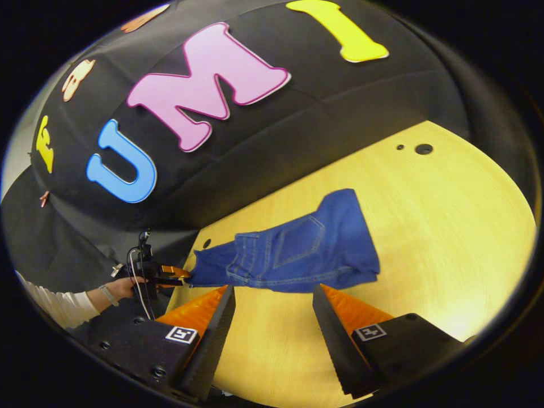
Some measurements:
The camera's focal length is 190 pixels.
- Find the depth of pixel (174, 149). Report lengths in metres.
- 0.472 metres
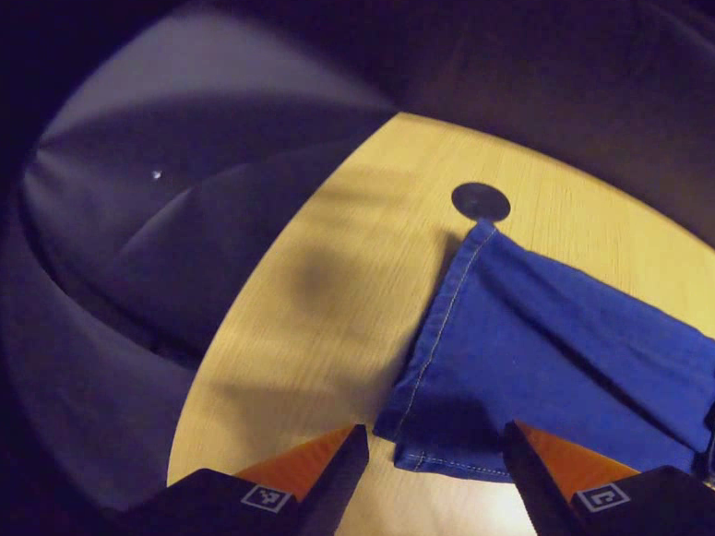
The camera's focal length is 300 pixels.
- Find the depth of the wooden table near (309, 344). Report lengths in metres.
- 0.186 metres
